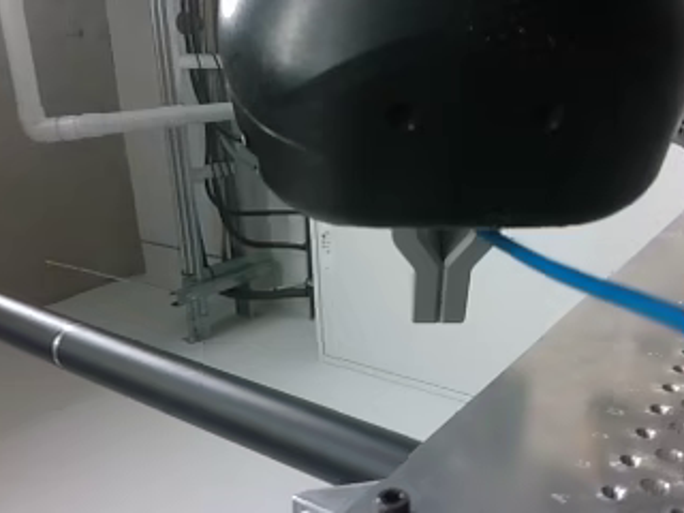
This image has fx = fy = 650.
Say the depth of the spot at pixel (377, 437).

Approximately 10.8 in.

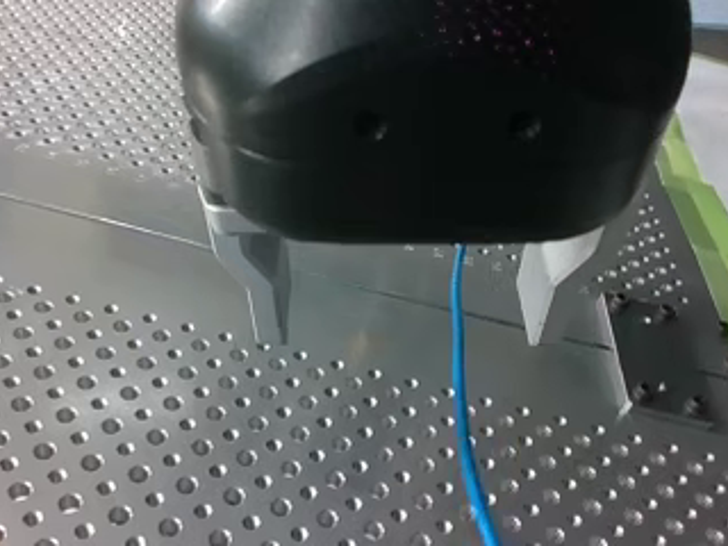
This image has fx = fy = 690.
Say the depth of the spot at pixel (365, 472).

Approximately 12.1 in.

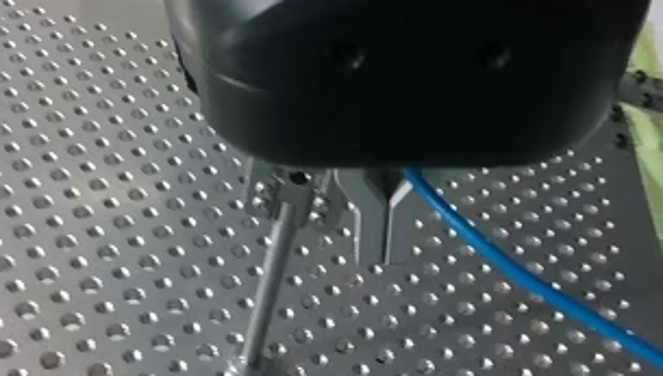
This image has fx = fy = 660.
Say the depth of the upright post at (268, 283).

Approximately 9.6 in.

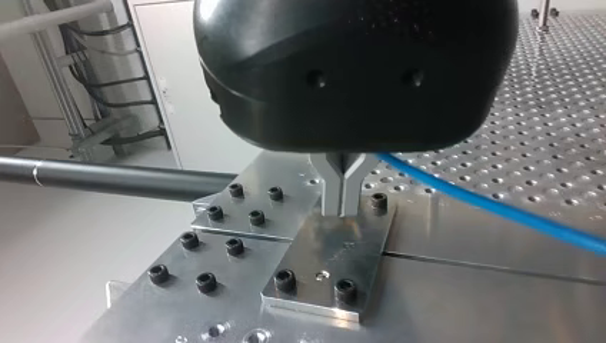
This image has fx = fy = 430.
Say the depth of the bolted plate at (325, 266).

Approximately 8.7 in.

